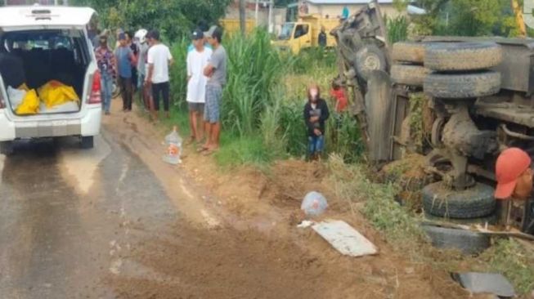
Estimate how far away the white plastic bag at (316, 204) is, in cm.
744.9
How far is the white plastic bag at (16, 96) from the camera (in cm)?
1022.7
